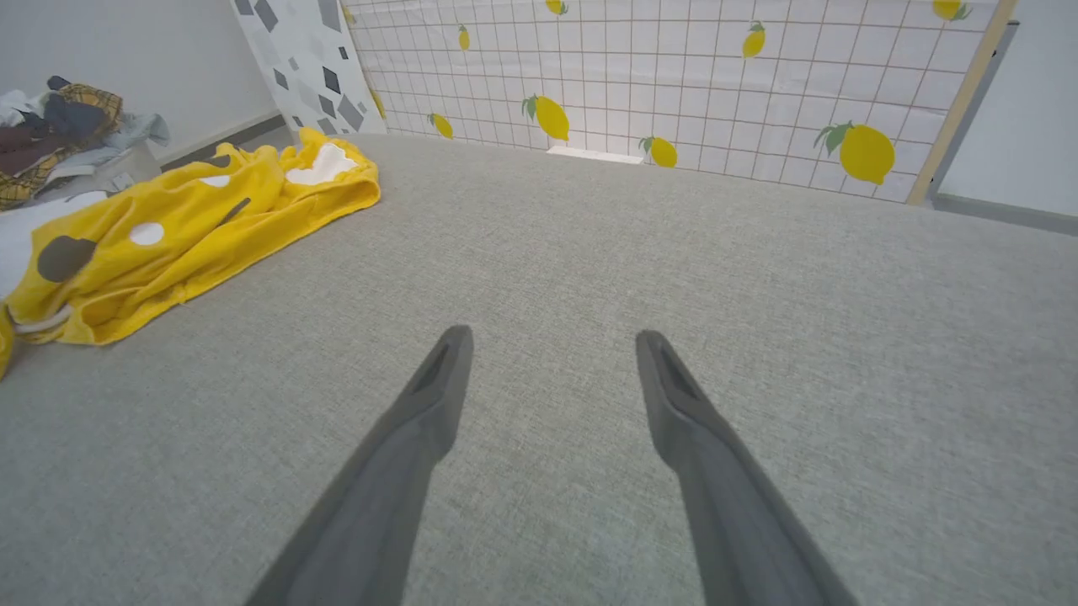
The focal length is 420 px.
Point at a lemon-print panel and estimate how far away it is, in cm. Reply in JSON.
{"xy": [758, 77], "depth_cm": 65.4}
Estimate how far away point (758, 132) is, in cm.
70.5
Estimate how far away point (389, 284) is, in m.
0.238
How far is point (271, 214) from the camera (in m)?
0.280
